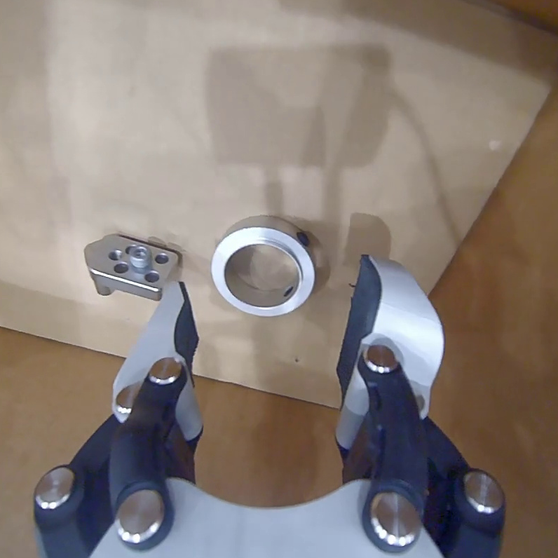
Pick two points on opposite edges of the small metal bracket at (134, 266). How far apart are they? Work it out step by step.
True size ≈ 4.2 cm
Endpoints: (86, 262), (176, 270)
Apparent size = √((176 − 86)² + (270 − 262)²) = 90 px
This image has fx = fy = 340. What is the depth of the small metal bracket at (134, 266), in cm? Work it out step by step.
Distance from the camera = focal length × true size / apparent size = 340 × 4.2 / 90 = 15.9 cm
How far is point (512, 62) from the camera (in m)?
0.115
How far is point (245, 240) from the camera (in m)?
0.156
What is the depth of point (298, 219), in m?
0.159
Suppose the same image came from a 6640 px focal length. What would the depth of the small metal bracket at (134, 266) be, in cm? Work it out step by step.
Distance from the camera = focal length × true size / apparent size = 6640 × 4.2 / 90 = 309.9 cm
